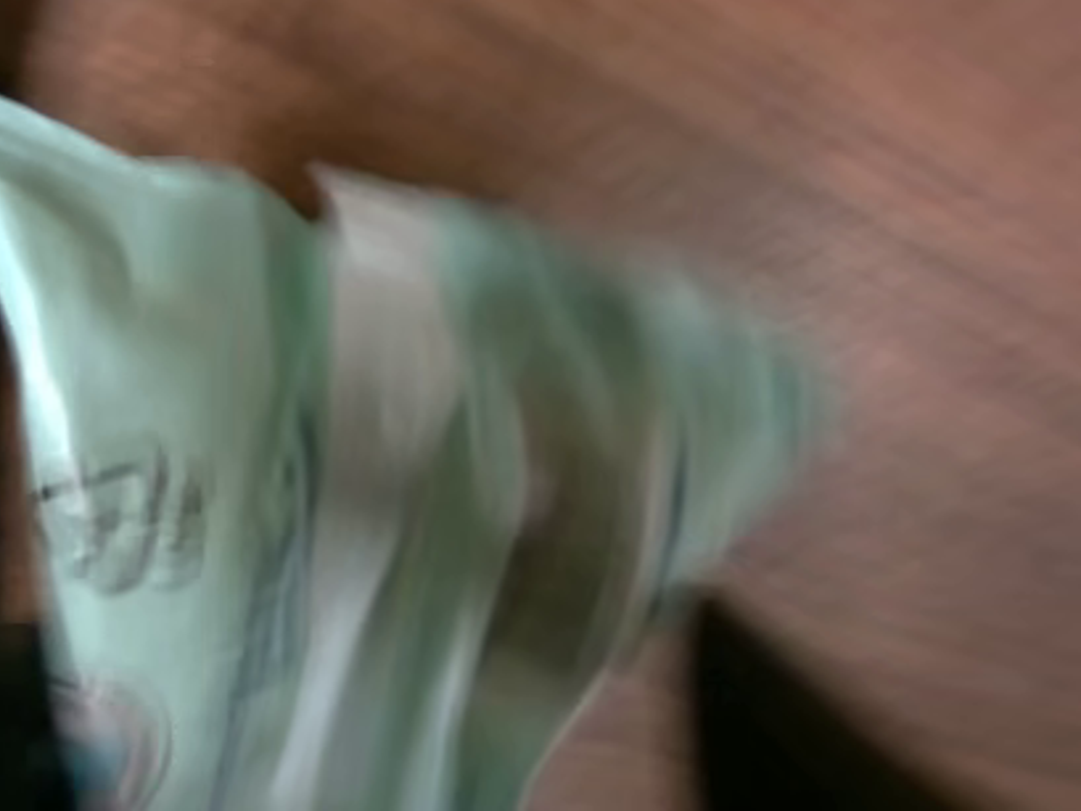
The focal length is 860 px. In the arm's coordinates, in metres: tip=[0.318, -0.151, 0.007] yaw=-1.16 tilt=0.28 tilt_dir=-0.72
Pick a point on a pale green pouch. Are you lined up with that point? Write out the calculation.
Pale green pouch: pixel (408, 437)
Going straight down, the gripper lands at: (381, 579)
Gap right in the image ~ 0.004 m
Gap up in the image ~ 0.018 m
Image right, in the arm's axes = (cos(yaw), sin(yaw)) = (cos(-1.16), sin(-1.16)) = (0.399, -0.917)
Image up, in the arm's axes = (-sin(yaw), cos(yaw)) = (0.917, 0.399)
Move = gap right * image right + gap up * image up = 0.004 * (0.399, -0.917) + 0.018 * (0.917, 0.399) = (0.018, 0.004) m
Goal = tip + move = (0.318, -0.151) + (0.018, 0.004) = (0.336, -0.147) m
Distance to move = sqrt(0.018**2 + 0.004**2) = 0.018 m
Lined up (within 0.02 m)? 0.018 < 0.02, so yes
